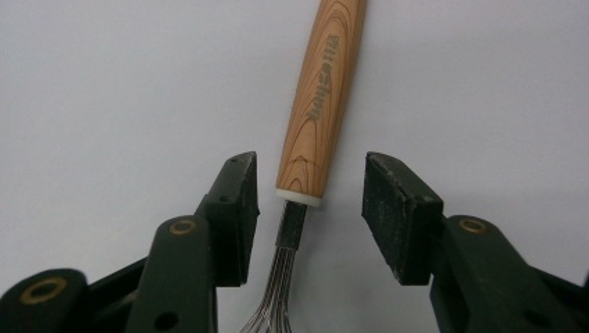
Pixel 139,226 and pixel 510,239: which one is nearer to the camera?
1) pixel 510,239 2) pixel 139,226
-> 1
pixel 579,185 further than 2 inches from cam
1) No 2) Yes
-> 2
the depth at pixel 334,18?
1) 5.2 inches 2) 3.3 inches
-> 1
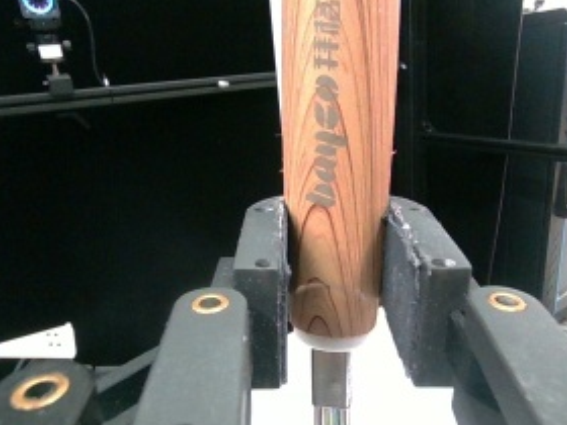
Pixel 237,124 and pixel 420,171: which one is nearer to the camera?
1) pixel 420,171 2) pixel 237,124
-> 2
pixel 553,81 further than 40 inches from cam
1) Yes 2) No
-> 1
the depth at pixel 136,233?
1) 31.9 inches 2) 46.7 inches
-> 2
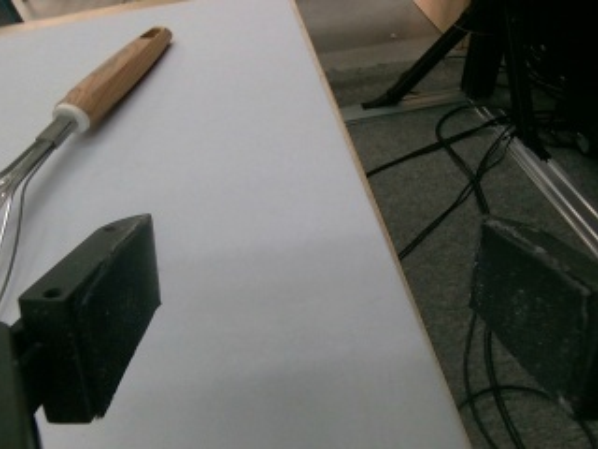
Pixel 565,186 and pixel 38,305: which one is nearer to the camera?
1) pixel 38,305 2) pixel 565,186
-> 1
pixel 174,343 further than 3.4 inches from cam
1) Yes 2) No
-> 1
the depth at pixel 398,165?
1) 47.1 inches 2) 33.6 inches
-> 1
